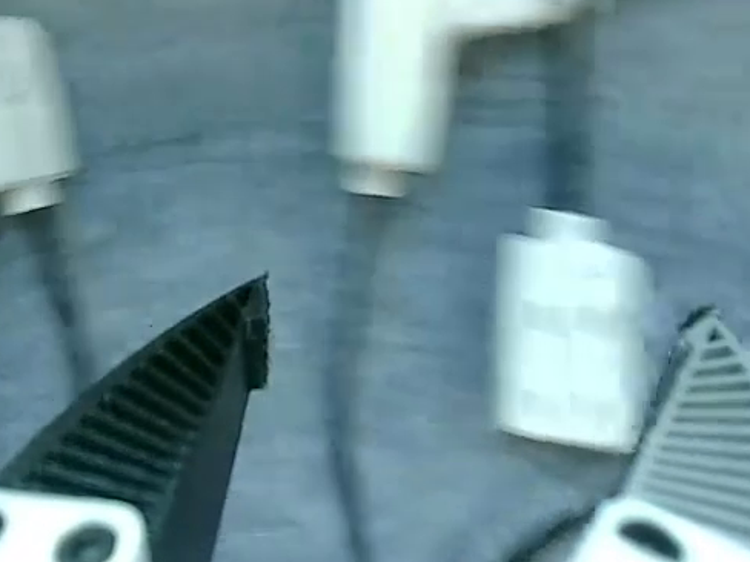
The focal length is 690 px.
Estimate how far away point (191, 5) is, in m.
0.23
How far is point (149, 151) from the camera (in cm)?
23.4
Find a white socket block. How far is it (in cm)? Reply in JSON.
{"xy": [574, 295], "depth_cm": 18.2}
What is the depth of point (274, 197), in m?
0.22
